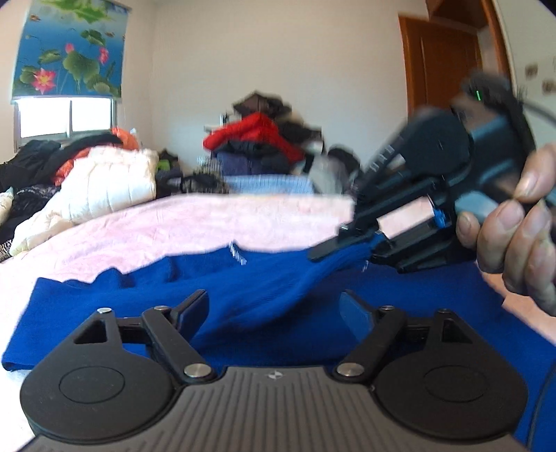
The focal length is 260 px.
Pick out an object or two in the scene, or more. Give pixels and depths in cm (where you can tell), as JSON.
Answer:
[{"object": "soft pink cover", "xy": [180, 222], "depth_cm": 46.5}, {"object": "lotus-flower blind", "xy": [69, 48]}]

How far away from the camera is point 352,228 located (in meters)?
0.17

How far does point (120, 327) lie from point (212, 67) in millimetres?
2757

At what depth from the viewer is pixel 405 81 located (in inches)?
74.19

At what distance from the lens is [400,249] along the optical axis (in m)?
0.17

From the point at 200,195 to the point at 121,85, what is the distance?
2320 mm

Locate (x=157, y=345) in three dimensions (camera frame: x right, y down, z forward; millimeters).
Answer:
(-36, 35, 70)

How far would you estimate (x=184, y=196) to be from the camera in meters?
0.63

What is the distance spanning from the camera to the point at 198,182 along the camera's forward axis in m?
0.72

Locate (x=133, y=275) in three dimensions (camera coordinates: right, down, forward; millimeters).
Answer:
(-170, 53, 279)

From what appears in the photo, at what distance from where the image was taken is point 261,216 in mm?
499

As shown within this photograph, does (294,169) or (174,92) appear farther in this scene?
(174,92)

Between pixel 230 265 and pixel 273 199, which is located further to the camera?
pixel 273 199

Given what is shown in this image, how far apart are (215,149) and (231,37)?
1.37m

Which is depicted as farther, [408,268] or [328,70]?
[328,70]

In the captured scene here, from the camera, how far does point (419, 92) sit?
6.157 ft

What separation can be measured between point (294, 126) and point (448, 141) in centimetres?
186.6

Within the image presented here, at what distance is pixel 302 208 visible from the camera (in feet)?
1.83
